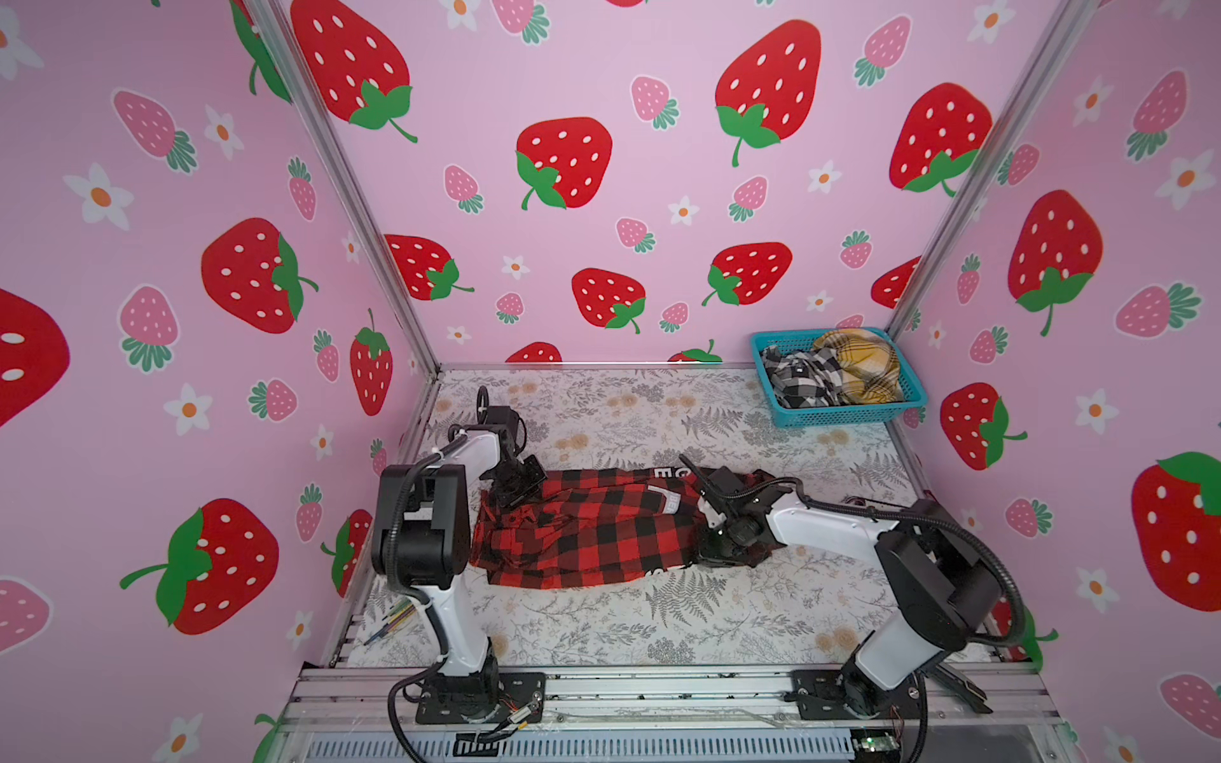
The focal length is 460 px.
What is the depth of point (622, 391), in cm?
118.0
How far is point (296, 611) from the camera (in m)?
0.777
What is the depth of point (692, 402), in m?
1.160
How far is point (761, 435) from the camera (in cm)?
109.8
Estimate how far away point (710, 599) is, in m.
0.859
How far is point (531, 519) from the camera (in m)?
0.926
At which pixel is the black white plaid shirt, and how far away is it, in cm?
(800, 379), 106.9 cm
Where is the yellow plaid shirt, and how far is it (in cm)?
(869, 367), 108.8 cm
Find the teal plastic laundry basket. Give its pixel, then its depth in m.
(813, 376), 1.086 m
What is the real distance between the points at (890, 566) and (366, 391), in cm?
97.8
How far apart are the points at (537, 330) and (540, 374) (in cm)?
11.5
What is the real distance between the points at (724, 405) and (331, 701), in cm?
96.1
